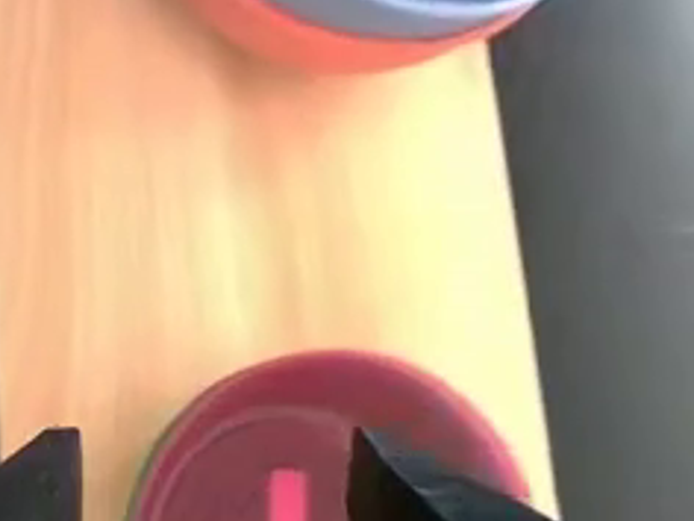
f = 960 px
Of the red bowl @ 242,22 and the point at 680,448, the one in front from the camera's view is the red bowl @ 242,22.
The red bowl @ 242,22 and the point at 680,448 sit about 269 mm from each other.
The camera is separated from the point at 660,80 by 476 mm.
From the viewpoint of this photo, the point at 16,375 is 299 mm away.
The additional distance from the camera to the point at 660,360, beyond the point at 439,448, is 147 mm.
